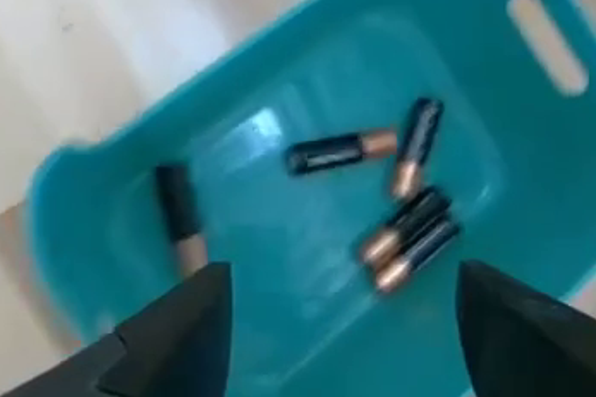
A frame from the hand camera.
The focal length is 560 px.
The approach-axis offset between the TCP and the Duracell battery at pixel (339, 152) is 5.7 inches.
